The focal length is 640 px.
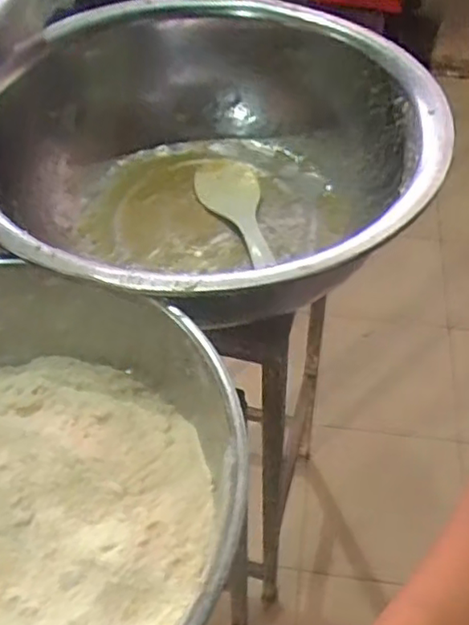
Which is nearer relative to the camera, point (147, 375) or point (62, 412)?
point (62, 412)

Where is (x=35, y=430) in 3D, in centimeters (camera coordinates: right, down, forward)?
(-12.0, 7.1, 39.1)

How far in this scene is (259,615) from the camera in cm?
108.6

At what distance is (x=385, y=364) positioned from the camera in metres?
1.414

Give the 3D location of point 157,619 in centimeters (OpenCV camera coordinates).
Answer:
(-4.0, 15.9, 33.4)

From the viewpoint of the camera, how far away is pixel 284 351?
1.828 ft

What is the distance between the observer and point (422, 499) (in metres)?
1.259

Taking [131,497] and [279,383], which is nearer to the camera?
[131,497]

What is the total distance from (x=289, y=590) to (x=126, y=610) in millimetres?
855

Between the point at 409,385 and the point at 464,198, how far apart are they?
48.2 centimetres

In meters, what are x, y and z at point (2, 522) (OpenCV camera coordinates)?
(-0.135, 0.122, 0.375)

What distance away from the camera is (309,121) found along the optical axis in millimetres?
666

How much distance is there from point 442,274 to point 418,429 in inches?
15.48

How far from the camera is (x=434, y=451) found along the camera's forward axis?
1280mm

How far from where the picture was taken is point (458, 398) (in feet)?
4.612

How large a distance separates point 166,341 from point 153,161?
0.311 metres

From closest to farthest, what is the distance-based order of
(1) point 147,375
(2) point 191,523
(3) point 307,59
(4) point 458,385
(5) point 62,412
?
(2) point 191,523, (5) point 62,412, (1) point 147,375, (3) point 307,59, (4) point 458,385

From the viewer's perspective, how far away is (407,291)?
1.455 m

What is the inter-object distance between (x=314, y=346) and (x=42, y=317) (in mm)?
604

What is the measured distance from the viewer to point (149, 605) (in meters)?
0.336

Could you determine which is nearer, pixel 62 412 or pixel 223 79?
pixel 62 412

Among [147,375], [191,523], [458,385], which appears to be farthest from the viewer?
[458,385]

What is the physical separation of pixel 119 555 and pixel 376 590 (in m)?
0.918
